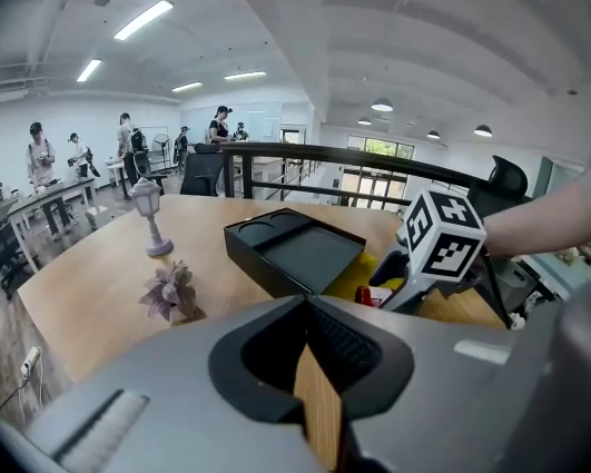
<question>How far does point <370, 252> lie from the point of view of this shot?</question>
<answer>Point <370, 252> sits about 476 mm away.</answer>
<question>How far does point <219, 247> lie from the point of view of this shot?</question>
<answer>Point <219, 247> sits about 454 mm away.</answer>
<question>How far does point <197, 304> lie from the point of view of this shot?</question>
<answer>Point <197, 304> sits about 289 mm away.</answer>
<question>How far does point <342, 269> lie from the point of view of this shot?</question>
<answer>Point <342, 269> sits about 299 mm away.</answer>
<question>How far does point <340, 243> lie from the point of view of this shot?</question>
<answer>Point <340, 243> sits about 383 mm away.</answer>
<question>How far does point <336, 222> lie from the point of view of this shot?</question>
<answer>Point <336, 222> sits about 651 mm away.</answer>
